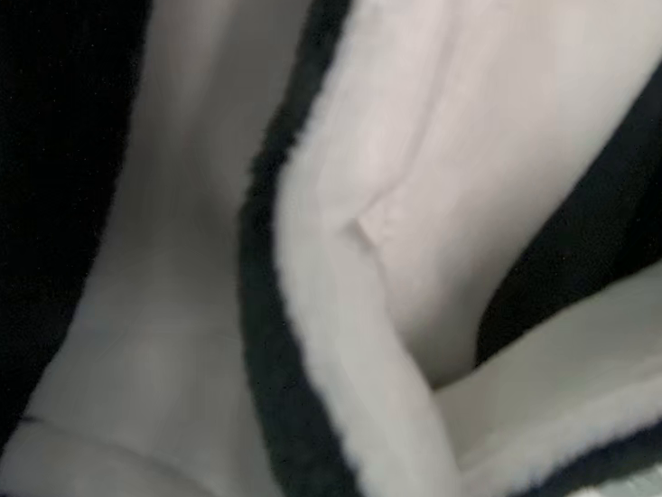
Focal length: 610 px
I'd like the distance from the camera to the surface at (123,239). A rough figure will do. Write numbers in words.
fifteen centimetres
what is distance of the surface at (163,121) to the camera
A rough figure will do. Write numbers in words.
fourteen centimetres
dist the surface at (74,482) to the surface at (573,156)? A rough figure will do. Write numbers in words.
thirteen centimetres
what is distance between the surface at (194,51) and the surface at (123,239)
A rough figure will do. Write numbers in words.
four centimetres
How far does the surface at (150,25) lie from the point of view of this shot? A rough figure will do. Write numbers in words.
thirteen centimetres
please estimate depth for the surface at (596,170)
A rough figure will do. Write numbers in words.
twelve centimetres
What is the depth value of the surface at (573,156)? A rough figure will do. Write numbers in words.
twelve centimetres
